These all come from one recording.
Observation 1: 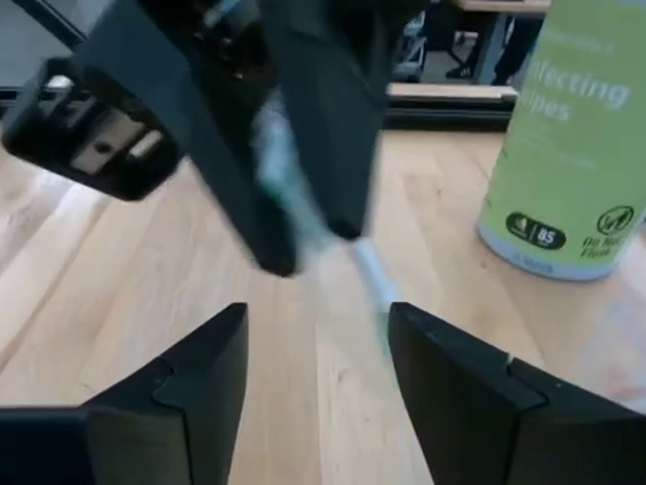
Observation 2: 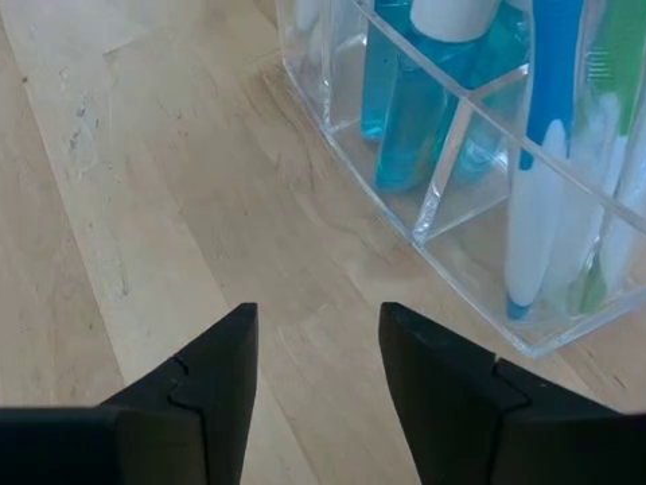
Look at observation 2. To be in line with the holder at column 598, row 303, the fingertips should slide 10.1 centimetres to the right.
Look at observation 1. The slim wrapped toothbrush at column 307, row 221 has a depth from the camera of 8.5 centimetres.
